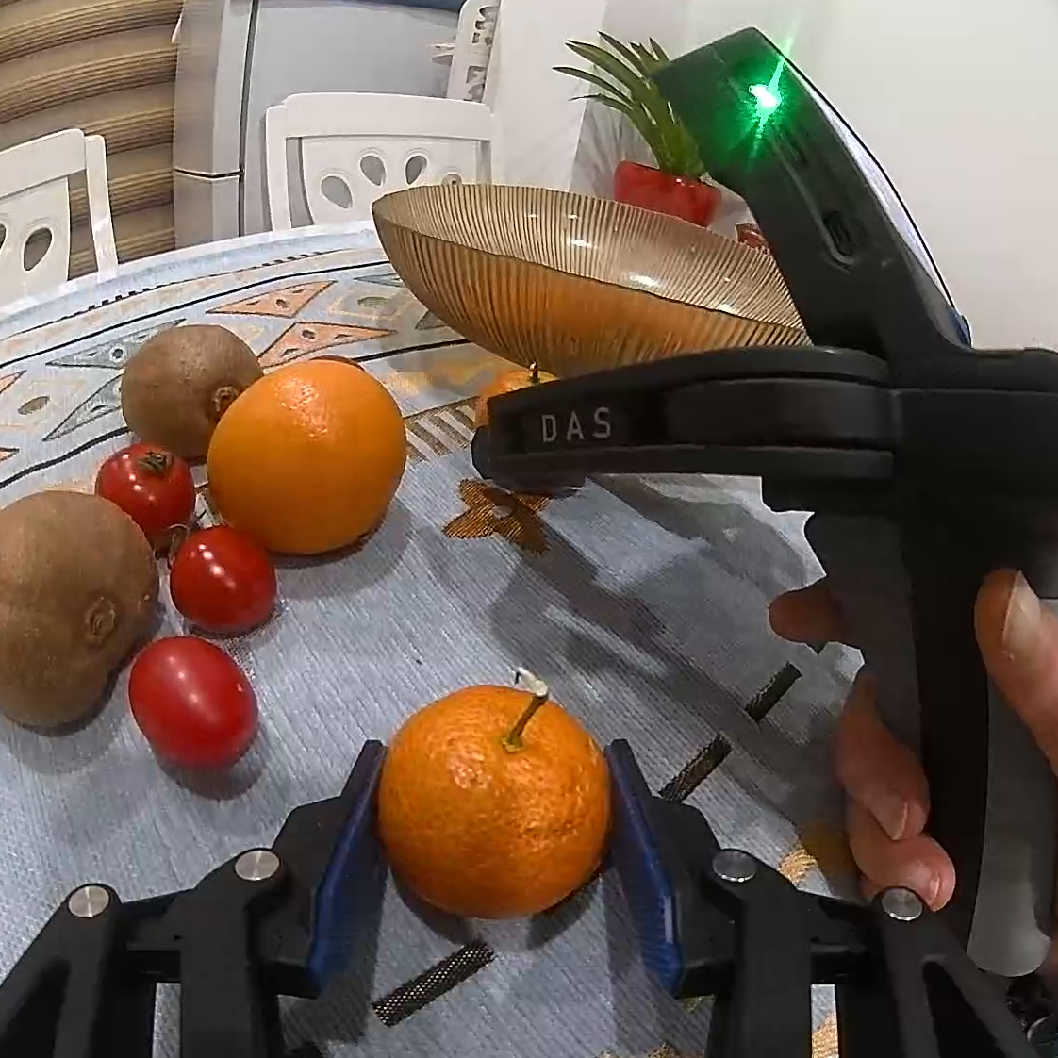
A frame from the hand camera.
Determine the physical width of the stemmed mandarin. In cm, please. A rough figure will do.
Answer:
4 centimetres
